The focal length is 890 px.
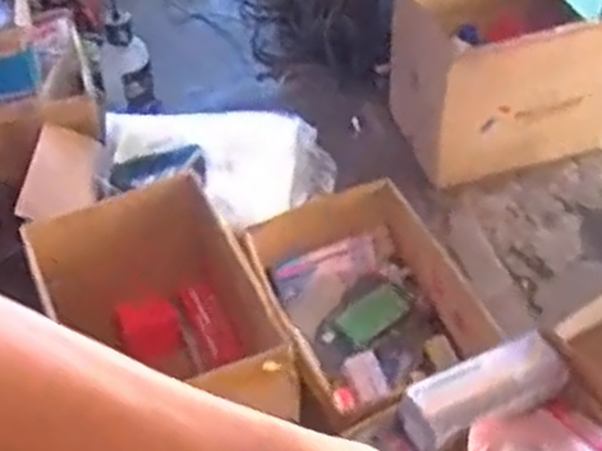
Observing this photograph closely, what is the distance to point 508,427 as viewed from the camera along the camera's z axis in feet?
4.75

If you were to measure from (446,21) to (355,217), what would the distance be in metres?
0.66

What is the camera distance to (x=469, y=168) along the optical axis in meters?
2.15

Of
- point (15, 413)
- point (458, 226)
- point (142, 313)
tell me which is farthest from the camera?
point (458, 226)

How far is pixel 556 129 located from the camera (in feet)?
7.07

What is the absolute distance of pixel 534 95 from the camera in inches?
81.03

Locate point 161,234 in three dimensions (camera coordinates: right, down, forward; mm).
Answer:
(-274, 18, 1760)

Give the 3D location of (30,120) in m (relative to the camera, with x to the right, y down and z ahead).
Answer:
(-0.643, -0.249, 2.139)

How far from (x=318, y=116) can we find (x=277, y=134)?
547 mm

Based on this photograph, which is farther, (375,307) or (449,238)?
(449,238)

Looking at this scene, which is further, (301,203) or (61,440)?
(301,203)

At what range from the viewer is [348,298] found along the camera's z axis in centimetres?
188.4

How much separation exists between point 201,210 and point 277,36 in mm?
1158

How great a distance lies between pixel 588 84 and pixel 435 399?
40.78 inches

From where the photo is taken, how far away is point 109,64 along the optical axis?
2446 mm

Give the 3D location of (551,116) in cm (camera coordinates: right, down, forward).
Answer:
(60.2, -26.1, 211.7)

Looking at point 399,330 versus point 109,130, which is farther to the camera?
point 109,130

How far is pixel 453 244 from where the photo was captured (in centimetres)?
205.2

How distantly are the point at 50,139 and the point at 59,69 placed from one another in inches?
13.48

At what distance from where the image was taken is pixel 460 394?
1409mm

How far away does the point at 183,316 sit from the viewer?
177.6 centimetres

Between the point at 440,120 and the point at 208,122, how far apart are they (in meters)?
0.54

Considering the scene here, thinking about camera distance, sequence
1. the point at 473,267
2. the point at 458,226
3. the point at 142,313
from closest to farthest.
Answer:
the point at 142,313, the point at 473,267, the point at 458,226
